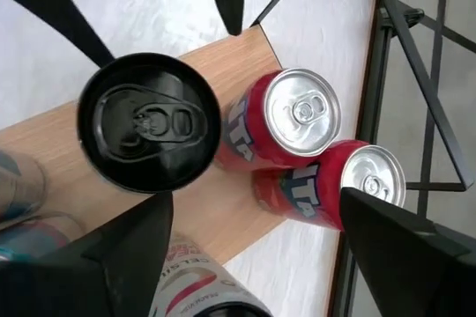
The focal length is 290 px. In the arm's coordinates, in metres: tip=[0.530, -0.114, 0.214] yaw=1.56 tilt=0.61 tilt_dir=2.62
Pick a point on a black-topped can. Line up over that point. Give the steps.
Black-topped can: pixel (149, 113)
Spot straight below the gripper: (181, 206)
Error right in the image ≈ -0.039 m
Error up in the image ≈ 0.037 m
Image right, in the arm's axes = (cos(yaw), sin(yaw)) = (cos(1.56), sin(1.56)) = (0.011, 1.000)
Image up, in the arm's axes = (-sin(yaw), cos(yaw)) = (-1.000, 0.011)
Move = error right · image right + error up · image up = -0.039 · (0.011, 1.000) + 0.037 · (-1.000, 0.011) = (-0.037, -0.039) m
Target = tip + move = (0.530, -0.114) + (-0.037, -0.039) = (0.493, -0.153) m
Length of the move = √((-0.037)² + (-0.039)²) = 0.054 m
Lined up to begin with (within 0.02 m)? 0.054 ≥ 0.02, so no
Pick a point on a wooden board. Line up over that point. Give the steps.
Wooden board: pixel (221, 218)
Spot straight below the gripper: (181, 206)
Error right in the image ≈ 0.038 m
Error up in the image ≈ -0.011 m
Image right, in the arm's axes = (cos(yaw), sin(yaw)) = (cos(1.56), sin(1.56)) = (0.011, 1.000)
Image up, in the arm's axes = (-sin(yaw), cos(yaw)) = (-1.000, 0.011)
Move = error right · image right + error up · image up = 0.038 · (0.011, 1.000) + (-0.011) · (-1.000, 0.011) = (0.011, 0.038) m
Target = tip + move = (0.530, -0.114) + (0.011, 0.038) = (0.541, -0.076) m
Length of the move = √(0.011² + 0.038²) = 0.040 m
Lined up to begin with (within 0.02 m)? 0.040 ≥ 0.02, so no
